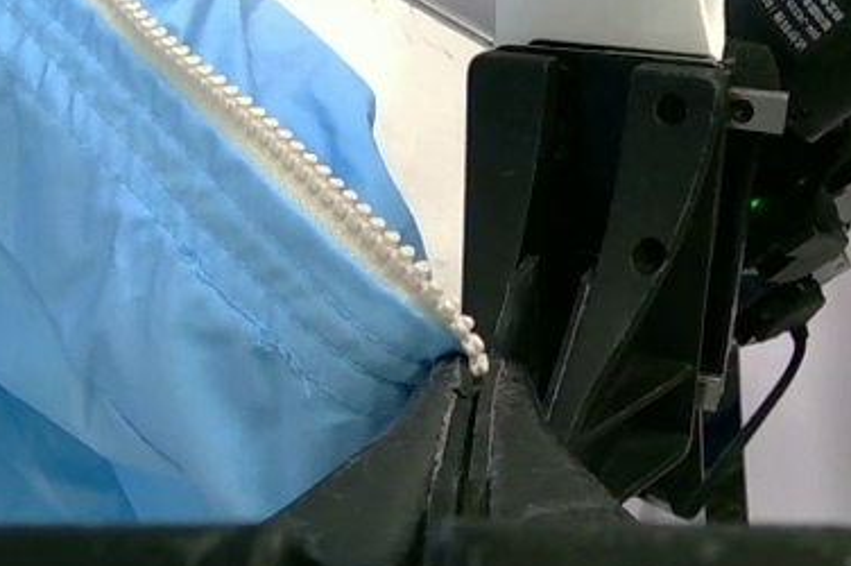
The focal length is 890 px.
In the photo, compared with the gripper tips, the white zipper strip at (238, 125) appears higher.
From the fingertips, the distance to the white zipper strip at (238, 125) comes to 0.065 m.
